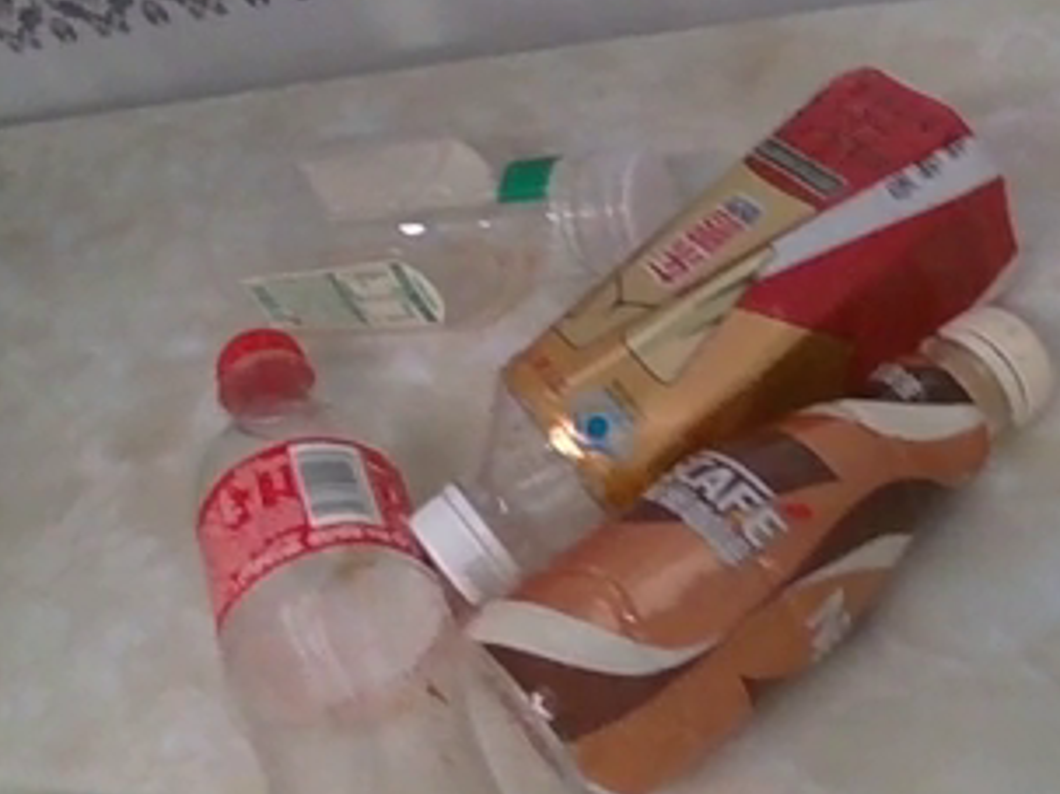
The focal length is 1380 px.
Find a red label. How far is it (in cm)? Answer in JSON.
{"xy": [292, 501], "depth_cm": 37.0}
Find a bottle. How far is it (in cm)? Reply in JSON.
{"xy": [750, 561], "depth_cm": 31.4}
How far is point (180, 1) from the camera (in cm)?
63.3
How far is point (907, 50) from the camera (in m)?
0.49
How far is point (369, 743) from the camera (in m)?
0.32
